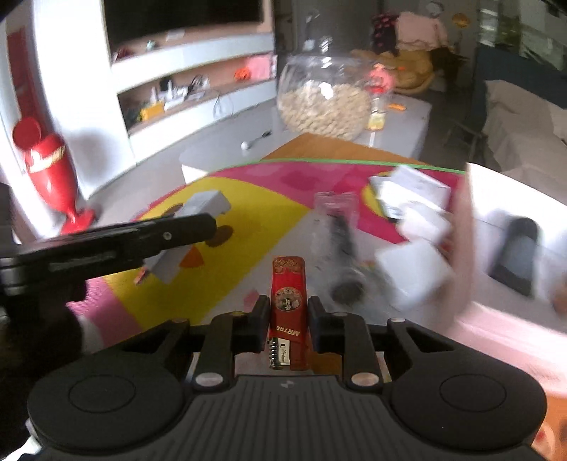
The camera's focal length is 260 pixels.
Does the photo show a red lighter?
Yes
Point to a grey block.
<207, 204>
